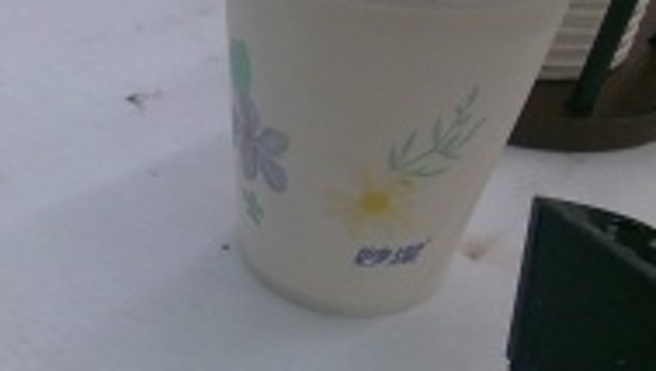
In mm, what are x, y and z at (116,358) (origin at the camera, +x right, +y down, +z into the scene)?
(-46, 38, 157)

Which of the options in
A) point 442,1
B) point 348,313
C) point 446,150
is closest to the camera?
point 442,1

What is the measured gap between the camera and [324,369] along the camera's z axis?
0.17 meters

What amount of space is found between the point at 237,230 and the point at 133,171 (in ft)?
0.15

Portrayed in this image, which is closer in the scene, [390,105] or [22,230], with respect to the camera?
[390,105]

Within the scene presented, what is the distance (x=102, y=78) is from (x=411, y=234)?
14.3cm

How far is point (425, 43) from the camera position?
133 mm

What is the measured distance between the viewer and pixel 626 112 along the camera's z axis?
253 mm

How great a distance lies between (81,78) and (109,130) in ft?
0.12

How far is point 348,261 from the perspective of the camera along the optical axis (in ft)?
0.55

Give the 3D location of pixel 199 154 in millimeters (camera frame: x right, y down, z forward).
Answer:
(-39, -9, 227)

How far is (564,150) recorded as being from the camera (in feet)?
0.82

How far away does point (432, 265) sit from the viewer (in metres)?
0.18

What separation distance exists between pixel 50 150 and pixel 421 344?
0.12m

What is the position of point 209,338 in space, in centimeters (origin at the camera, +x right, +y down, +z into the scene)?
(-2.7, 3.4, 16.7)

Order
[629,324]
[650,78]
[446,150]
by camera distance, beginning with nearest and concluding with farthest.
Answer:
[629,324] < [446,150] < [650,78]

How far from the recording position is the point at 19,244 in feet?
0.60

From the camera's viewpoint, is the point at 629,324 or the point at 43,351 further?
the point at 43,351

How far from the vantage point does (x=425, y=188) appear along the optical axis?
0.519 ft

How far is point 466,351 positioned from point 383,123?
2.40 inches

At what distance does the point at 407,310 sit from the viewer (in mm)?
184

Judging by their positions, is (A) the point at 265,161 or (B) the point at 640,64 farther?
(B) the point at 640,64

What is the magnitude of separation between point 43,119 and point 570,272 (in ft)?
0.60
